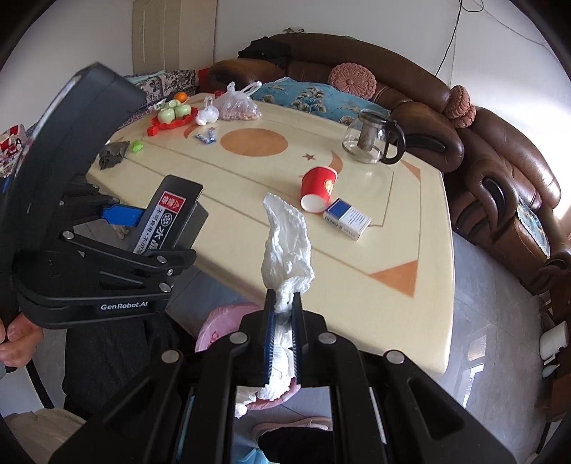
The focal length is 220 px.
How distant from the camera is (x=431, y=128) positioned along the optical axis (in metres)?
0.870

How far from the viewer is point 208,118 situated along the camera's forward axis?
26.01 inches

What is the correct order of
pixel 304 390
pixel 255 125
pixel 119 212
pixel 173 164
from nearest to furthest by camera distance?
pixel 119 212
pixel 173 164
pixel 304 390
pixel 255 125

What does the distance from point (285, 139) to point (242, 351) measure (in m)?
0.682

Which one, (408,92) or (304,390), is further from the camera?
(408,92)

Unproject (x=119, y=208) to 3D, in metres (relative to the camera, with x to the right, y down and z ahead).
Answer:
(-0.135, -0.027, 0.144)

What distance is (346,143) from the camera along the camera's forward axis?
61.8cm

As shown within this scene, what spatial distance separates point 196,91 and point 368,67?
161.6 cm

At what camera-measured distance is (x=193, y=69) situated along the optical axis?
1.888 metres

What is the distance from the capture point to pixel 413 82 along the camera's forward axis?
1120 millimetres

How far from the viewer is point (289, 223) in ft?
0.450

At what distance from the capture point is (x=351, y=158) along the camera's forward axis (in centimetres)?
62.1

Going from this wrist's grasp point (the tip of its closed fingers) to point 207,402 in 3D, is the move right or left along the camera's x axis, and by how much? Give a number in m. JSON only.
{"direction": "left", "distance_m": 0.021}

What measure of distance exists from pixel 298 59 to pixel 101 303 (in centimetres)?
210.9

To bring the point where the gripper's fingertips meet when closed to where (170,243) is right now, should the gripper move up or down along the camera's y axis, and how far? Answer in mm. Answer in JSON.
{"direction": "up", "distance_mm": 35}

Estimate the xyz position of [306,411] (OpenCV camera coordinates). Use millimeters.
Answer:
(79, 560, 557)

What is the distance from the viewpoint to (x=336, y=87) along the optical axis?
1296 mm

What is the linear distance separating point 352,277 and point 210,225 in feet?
0.903

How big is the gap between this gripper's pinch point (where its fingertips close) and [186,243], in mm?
94

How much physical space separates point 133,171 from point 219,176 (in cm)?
26.9

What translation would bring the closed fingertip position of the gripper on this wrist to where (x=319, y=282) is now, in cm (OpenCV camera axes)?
(5.9, 3.1, 22.3)

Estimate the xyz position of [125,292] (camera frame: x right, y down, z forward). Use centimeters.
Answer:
(-7.2, 2.3, 8.0)

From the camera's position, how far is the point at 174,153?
1.804ft

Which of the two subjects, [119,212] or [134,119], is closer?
[119,212]

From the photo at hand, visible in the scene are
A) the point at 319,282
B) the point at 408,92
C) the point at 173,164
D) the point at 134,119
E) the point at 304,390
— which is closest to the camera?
the point at 319,282

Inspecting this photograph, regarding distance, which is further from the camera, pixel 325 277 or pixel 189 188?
pixel 325 277

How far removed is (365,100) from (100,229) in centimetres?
191.2
